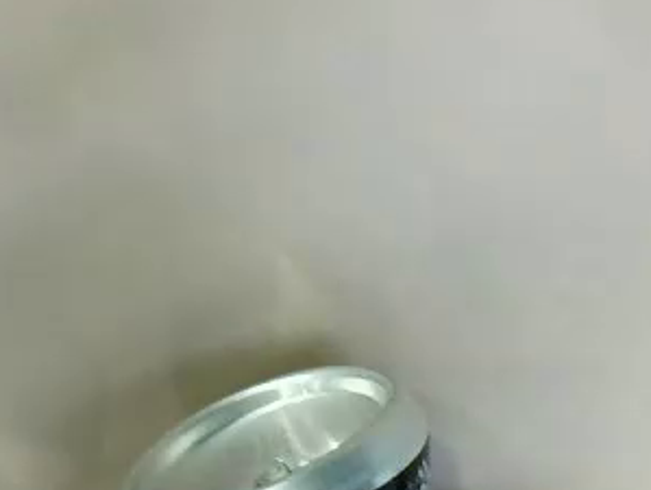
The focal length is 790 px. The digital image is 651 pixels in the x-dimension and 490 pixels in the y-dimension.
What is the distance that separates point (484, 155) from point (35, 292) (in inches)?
3.30

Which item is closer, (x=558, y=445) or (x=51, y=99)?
(x=51, y=99)

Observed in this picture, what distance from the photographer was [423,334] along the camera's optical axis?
0.478 feet

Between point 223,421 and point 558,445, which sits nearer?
point 223,421

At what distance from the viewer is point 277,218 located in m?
0.14

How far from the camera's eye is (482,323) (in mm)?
147

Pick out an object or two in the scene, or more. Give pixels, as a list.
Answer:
- dark can [275, 478]

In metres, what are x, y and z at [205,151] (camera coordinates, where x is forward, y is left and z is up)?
(0.134, 0.020, 0.016)

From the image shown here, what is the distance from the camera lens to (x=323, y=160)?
0.14 meters

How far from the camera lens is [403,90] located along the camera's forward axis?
0.14 metres

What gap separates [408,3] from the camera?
5.31 inches

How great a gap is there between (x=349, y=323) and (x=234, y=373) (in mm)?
23

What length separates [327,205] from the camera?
0.14 metres

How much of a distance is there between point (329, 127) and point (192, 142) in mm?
24

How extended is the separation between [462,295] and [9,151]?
0.279 feet

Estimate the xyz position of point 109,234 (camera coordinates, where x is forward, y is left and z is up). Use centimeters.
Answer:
(13.3, 3.7, 0.2)

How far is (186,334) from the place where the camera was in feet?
0.45
